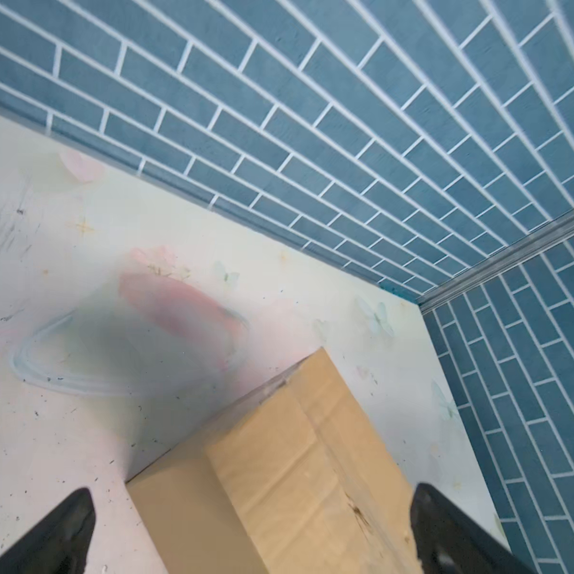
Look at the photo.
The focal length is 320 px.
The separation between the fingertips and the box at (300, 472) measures 0.111 m.
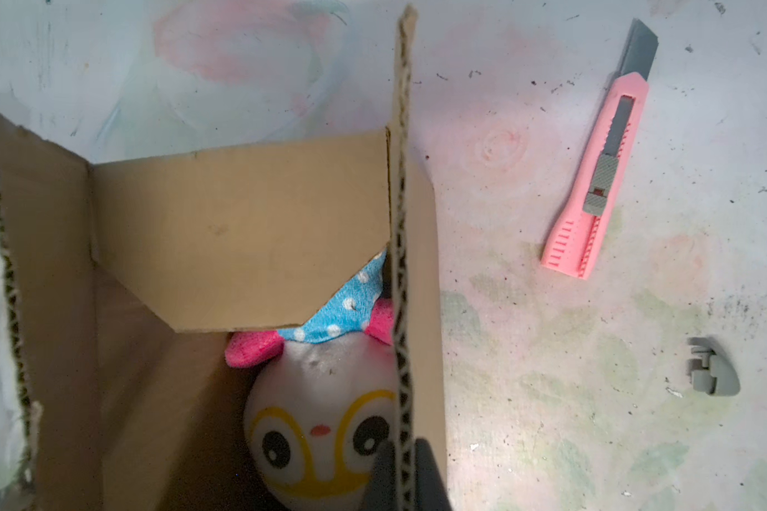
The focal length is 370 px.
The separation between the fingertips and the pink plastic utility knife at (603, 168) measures 0.248 m.
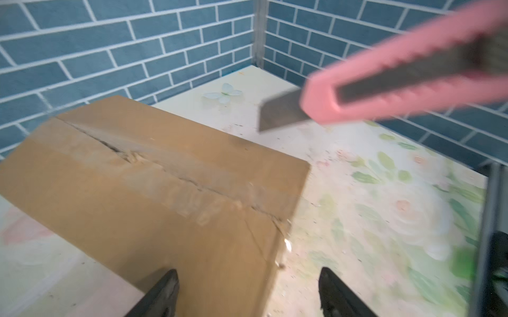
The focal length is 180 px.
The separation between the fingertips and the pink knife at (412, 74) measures 0.108 m.
